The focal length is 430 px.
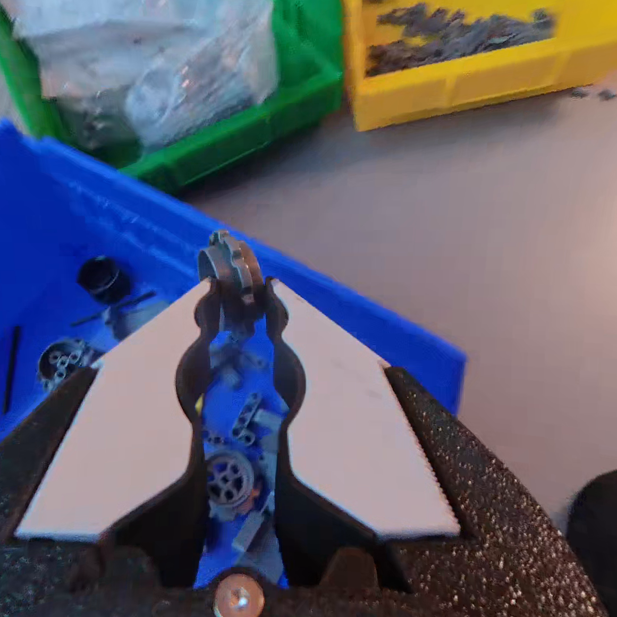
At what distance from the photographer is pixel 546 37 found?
40.1cm

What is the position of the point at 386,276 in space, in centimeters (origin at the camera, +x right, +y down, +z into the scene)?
(5.0, -2.0, 30.3)

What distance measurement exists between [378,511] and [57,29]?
16.29 inches

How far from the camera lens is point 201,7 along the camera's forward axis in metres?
0.348

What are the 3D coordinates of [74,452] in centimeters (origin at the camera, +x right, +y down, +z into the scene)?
(-4.2, 2.6, 6.9)

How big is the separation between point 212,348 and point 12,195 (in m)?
0.158

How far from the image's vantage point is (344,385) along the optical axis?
0.093 meters

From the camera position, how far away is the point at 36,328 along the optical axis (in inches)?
11.13

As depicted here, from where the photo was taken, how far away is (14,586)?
0.050m

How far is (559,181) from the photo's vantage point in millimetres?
336

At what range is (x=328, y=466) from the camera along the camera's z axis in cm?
7.3

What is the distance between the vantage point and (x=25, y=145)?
242 millimetres

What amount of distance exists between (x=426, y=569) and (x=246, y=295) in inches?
3.71

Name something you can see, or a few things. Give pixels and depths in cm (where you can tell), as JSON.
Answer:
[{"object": "small grey wheel", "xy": [230, 278], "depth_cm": 13.8}, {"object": "green bin", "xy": [160, 40]}]

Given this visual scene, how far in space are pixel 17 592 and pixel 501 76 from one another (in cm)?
37.8
